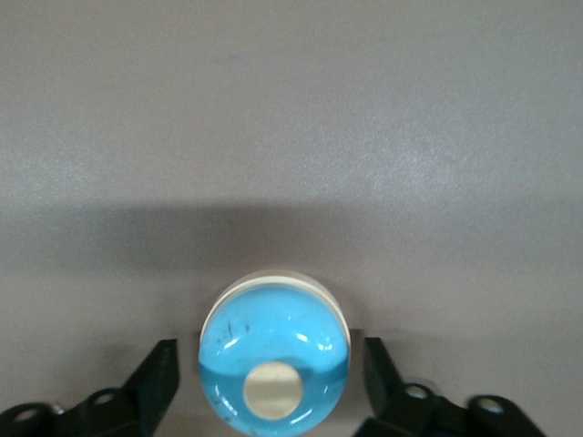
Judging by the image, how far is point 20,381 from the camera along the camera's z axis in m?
0.162

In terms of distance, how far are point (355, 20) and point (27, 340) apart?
20.6 cm

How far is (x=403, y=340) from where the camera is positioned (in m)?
0.157

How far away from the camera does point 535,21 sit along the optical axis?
148 millimetres

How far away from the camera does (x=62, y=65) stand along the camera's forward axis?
0.505ft

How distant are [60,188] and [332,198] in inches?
4.79

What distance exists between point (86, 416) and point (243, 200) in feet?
0.305

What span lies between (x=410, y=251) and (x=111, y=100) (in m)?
0.148

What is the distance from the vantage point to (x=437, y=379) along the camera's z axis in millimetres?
158

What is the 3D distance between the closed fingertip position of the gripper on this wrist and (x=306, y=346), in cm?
4.3

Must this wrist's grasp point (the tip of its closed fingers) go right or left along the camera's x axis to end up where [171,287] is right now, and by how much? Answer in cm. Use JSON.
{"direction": "left", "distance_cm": 4.4}

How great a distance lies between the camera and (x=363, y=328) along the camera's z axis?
0.158 meters

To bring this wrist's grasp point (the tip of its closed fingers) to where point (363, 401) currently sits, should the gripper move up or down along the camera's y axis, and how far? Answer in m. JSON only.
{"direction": "down", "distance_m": 0.023}

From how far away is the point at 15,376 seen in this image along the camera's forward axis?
0.533ft

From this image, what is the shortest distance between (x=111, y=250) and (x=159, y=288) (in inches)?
1.08

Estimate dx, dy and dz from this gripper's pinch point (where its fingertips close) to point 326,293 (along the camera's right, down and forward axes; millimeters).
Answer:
(25, -27, -9)

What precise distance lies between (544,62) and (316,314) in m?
0.143

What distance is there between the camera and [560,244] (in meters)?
0.153

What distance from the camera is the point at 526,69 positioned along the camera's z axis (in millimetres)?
149

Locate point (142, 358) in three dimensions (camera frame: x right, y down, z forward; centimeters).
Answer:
(-6.9, 6.3, 16.1)

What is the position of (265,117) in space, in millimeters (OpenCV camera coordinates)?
(-12, -44, 153)

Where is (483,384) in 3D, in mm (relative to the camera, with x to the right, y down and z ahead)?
(86, 74, 157)
